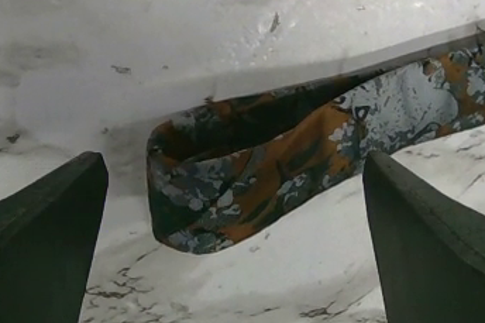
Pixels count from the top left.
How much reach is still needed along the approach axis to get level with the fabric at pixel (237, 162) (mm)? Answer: Approx. 10 millimeters.
